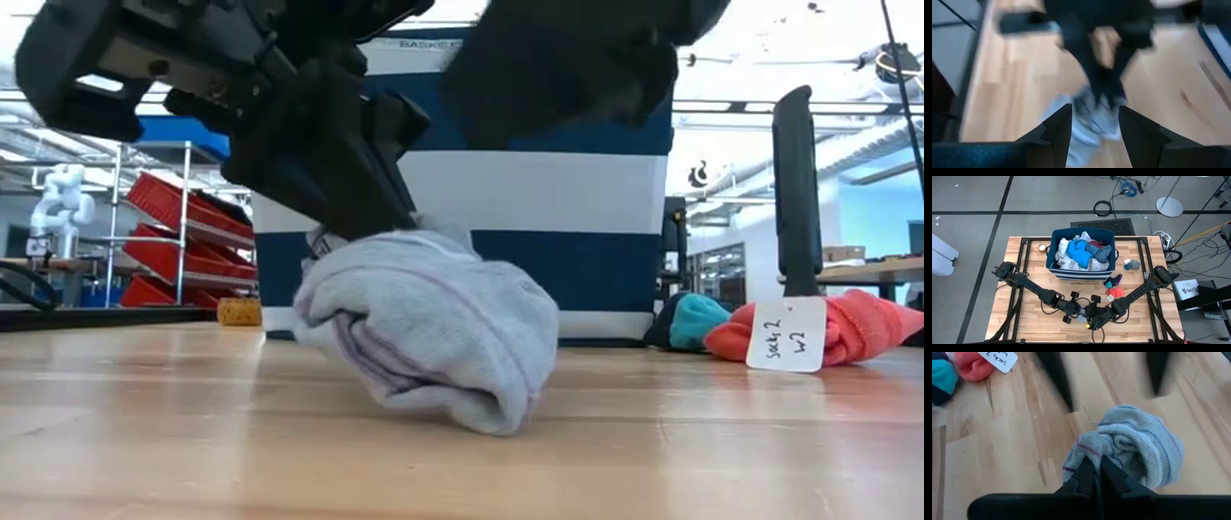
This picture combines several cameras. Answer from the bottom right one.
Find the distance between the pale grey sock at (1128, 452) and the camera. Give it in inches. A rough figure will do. 4
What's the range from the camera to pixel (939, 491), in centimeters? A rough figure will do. 18
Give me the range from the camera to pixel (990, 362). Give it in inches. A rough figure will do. 8
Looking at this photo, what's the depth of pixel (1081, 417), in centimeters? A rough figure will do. 18
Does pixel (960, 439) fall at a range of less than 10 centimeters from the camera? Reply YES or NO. NO
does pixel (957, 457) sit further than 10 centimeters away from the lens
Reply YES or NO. YES
